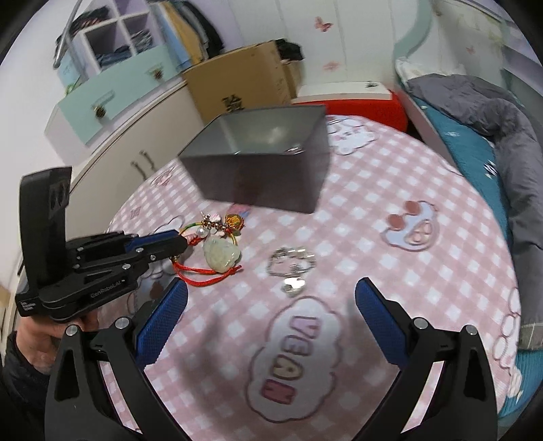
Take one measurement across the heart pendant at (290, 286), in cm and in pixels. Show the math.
Physical size ≈ 1.6 cm
Endpoints: (285, 293), (300, 277)
Size in pixels = sqrt((300 - 285)^2 + (293 - 277)^2) = 22 px
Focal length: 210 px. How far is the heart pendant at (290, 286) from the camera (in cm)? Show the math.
Distance = focal length * physical size / size in pixels = 210 * 1.6 / 22 = 15.3 cm
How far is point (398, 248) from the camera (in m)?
0.146
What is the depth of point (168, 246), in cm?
17.1
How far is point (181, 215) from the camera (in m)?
0.243
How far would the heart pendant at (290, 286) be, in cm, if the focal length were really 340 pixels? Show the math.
Distance = focal length * physical size / size in pixels = 340 * 1.6 / 22 = 24.7 cm
